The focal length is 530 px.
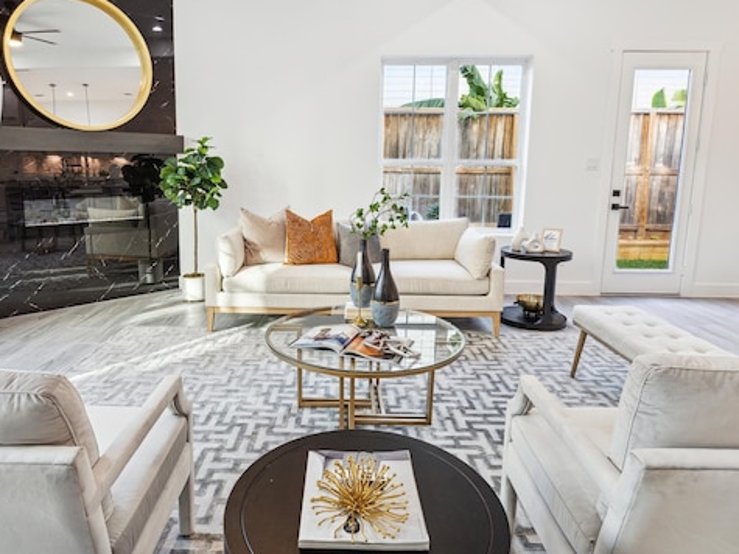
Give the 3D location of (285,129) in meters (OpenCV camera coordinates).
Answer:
(-0.78, -1.36, 4.87)

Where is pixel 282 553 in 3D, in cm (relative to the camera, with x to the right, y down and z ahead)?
(-17, 53, 103)

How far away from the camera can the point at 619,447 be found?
1.20 meters

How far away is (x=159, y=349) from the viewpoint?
3.43 metres

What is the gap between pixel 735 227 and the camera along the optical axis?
5.11 m

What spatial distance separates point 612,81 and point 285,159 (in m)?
3.00

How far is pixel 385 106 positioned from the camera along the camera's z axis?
4.99 m

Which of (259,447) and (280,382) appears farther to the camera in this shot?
(280,382)

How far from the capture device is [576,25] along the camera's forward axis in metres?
4.73

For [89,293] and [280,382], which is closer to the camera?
[280,382]

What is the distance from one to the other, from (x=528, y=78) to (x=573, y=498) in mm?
4386

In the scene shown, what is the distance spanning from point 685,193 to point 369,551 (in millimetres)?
5077

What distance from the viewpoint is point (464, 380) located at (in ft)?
9.95

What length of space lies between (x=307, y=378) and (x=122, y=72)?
3.36 m

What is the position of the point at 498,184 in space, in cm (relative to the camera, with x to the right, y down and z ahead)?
(123, -89, 517)

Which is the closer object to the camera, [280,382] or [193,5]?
[280,382]

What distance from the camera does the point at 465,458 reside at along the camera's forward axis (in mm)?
2236

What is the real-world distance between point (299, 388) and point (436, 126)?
3.29 m

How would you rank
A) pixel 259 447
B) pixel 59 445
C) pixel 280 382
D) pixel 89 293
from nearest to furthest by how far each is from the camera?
1. pixel 59 445
2. pixel 259 447
3. pixel 280 382
4. pixel 89 293

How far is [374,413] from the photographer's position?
8.45 feet

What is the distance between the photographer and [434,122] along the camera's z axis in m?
5.04

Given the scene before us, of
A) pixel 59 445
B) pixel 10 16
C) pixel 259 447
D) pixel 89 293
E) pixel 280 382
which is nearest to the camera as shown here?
pixel 59 445

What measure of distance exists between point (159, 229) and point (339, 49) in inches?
92.4
